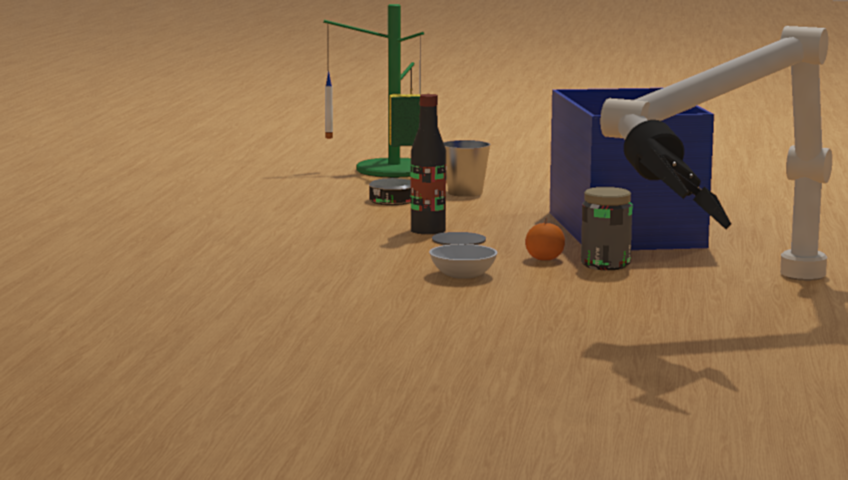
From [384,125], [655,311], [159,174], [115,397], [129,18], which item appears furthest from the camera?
[129,18]

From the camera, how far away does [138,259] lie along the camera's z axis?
8.819 ft

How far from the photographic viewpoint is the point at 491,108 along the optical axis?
4209mm

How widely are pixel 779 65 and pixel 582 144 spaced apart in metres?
0.432

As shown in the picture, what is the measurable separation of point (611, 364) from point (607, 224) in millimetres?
485

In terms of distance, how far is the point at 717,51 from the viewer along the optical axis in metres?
5.363

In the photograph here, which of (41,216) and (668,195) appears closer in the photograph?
(668,195)

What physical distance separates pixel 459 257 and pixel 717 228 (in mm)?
531

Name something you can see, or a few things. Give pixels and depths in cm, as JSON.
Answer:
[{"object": "jar", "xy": [606, 229], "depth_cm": 261.1}, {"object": "bottle", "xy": [428, 172], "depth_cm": 284.1}]

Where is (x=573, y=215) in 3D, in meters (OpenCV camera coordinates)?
(0.249, -0.041, 2.850)

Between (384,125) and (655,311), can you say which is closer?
(655,311)

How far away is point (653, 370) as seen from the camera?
2137 millimetres

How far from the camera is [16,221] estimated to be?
295.0 centimetres

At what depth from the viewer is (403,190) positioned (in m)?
3.087

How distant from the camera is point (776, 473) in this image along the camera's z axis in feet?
5.878

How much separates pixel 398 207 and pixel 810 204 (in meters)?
0.809

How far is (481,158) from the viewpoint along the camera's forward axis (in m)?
3.154

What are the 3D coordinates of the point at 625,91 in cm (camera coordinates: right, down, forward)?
(35.4, -26.1, 300.4)
